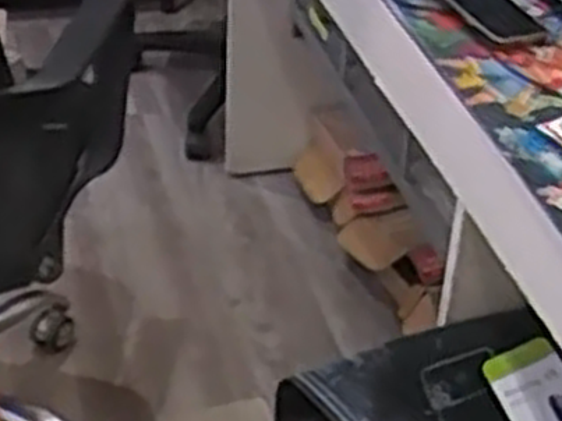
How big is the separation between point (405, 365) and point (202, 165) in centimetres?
110.5

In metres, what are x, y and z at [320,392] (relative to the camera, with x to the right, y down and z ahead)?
(0.042, 0.190, 1.137)

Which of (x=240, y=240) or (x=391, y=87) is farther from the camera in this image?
(x=240, y=240)

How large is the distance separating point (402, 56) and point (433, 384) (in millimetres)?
359

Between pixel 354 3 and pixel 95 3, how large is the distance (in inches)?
12.08

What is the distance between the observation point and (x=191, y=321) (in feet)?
6.08

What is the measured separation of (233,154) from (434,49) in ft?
3.39

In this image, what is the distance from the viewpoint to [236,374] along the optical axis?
1.75 metres

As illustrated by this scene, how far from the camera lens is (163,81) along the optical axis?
231.9 centimetres

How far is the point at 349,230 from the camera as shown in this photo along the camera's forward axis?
1995 millimetres

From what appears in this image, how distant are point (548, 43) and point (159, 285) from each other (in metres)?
0.99

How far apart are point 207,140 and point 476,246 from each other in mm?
1073

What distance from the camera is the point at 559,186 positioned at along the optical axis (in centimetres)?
94.0

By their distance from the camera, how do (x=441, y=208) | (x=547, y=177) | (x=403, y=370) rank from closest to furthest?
(x=547, y=177) → (x=403, y=370) → (x=441, y=208)

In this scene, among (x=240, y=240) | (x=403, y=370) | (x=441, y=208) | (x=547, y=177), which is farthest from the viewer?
(x=240, y=240)

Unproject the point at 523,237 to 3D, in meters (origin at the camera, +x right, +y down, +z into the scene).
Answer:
(0.219, 0.025, 0.957)

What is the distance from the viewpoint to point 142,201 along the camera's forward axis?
2.05 meters

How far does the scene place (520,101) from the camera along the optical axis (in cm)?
104.2

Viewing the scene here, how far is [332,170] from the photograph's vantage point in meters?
2.04

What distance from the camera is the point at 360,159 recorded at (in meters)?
1.98

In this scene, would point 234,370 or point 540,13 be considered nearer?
point 540,13

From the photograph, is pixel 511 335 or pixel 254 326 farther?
pixel 254 326

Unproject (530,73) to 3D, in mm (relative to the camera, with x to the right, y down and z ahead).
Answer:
(260, -143, 1091)
